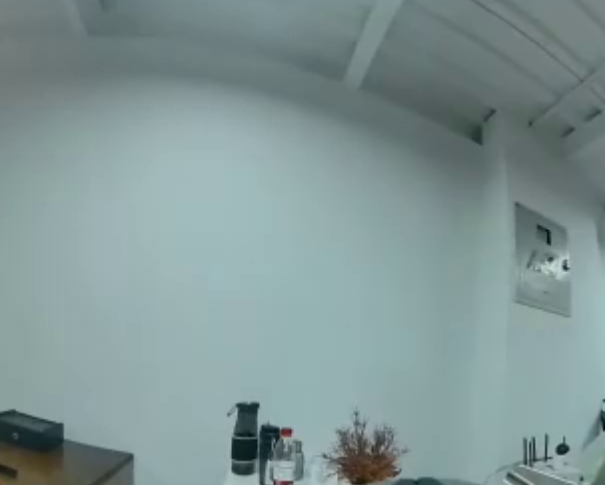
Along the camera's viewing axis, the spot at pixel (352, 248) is 1.64 m out.
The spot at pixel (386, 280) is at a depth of 1.59 m.
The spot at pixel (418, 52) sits 1.92 m from the camera.
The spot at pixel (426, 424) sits 1.29 m from the camera.
